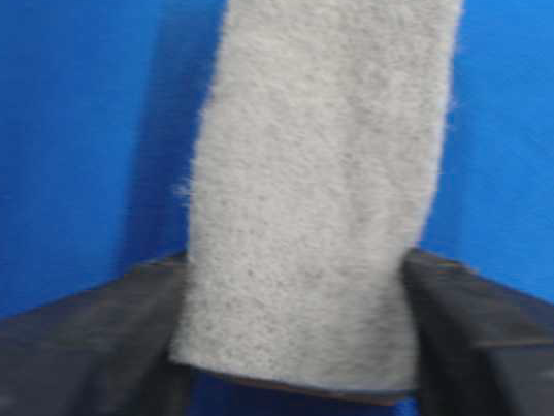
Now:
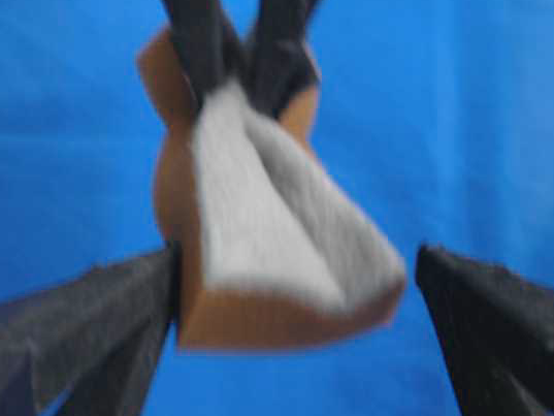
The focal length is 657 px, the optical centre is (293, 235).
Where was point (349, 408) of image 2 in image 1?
out of view
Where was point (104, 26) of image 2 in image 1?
out of view
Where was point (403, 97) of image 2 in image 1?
out of view
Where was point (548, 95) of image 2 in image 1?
out of view
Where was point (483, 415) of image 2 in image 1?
on the gripper
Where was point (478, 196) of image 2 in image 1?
out of view
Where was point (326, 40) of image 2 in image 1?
out of view
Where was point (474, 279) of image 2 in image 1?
on the gripper
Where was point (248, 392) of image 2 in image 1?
out of view
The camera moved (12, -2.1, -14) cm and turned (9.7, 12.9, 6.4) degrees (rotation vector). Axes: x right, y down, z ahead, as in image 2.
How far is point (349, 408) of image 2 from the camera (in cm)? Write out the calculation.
Same point in image 1: out of view, so can't triangulate
Estimated depth ≈ 29.0 cm
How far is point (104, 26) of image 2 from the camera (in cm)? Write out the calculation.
Same point in image 1: out of view, so can't triangulate
Estimated depth ≈ 34.7 cm
